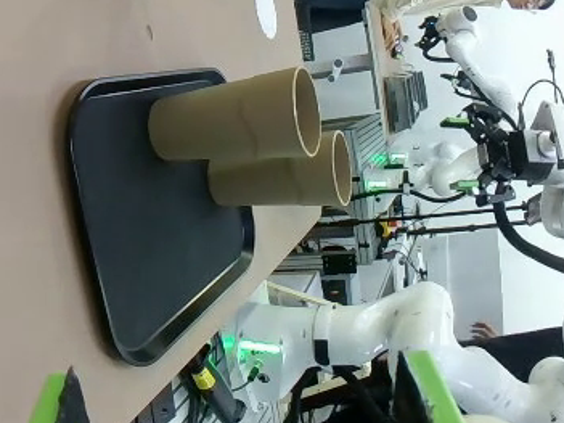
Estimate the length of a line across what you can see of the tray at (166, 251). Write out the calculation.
Physical size ≈ 26.3 cm
Edge pixels: (135, 77), (186, 327)
Size in the image = sqrt((186 - 135)^2 + (327 - 77)^2) = 255 px
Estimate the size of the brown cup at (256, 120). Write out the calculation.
Physical size ≈ 17.0 cm
Edge pixels: (152, 141), (319, 108)
Size in the image = sqrt((319 - 152)^2 + (141 - 108)^2) = 170 px
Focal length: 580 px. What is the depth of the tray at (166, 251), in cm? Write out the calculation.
Depth = focal length * physical size / size in the image = 580 * 26.3 / 255 = 59.8 cm
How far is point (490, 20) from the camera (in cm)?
316.0
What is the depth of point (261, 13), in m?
0.925
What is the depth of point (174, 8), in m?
0.651
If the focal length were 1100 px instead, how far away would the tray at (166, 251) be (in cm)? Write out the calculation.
Depth = focal length * physical size / size in the image = 1100 * 26.3 / 255 = 113.5 cm
